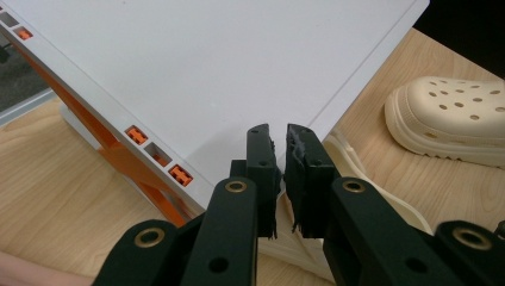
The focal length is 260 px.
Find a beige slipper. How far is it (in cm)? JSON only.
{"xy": [444, 111], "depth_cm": 29.7}
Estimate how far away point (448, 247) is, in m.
0.056
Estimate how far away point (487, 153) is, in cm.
32.4
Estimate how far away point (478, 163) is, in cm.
34.7
